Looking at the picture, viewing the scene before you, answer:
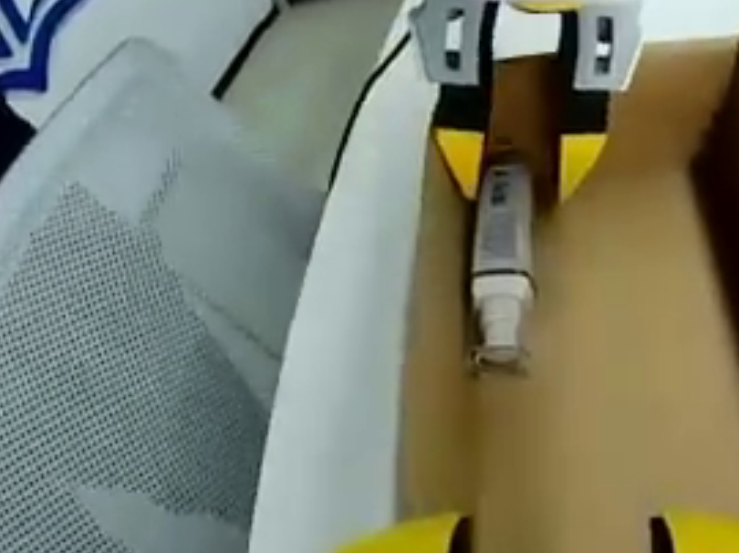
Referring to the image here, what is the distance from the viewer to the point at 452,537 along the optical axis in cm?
10.2

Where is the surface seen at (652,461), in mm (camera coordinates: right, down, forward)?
(114, 80, 211)

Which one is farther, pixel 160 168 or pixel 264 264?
pixel 264 264

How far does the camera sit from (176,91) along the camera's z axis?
1.059 ft

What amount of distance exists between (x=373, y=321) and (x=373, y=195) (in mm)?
94

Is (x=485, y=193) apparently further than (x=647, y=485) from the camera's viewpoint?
Yes

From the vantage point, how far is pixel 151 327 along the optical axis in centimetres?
30.6

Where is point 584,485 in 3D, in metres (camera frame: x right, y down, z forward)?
(0.085, 0.089, 0.217)

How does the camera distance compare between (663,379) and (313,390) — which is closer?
(663,379)

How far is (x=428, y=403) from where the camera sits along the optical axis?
0.637ft

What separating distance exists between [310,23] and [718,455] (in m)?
2.407

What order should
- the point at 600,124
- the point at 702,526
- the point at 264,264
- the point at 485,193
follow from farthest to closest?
the point at 264,264 > the point at 485,193 > the point at 600,124 > the point at 702,526

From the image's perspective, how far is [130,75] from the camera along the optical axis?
300mm

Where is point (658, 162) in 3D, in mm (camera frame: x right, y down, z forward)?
(159, -65, 290)

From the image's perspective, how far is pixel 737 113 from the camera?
0.780ft

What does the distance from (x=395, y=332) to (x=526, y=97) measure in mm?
138

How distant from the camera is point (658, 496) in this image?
7.93 inches

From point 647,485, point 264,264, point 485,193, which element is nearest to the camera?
point 647,485

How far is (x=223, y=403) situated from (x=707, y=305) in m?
0.269

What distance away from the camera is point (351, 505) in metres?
0.255

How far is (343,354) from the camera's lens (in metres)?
0.305

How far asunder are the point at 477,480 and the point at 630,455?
66 mm

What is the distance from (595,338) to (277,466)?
170 mm
